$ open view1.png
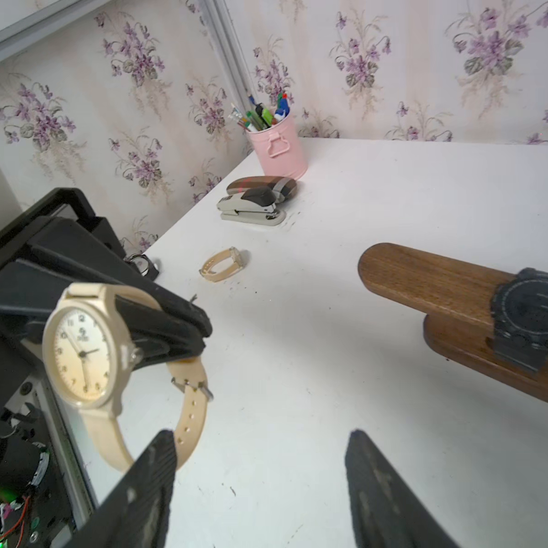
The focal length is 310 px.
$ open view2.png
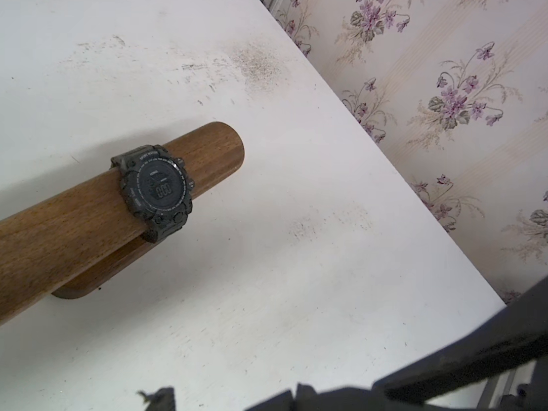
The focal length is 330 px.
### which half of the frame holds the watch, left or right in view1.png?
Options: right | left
right

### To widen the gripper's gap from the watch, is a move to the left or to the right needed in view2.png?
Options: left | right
right

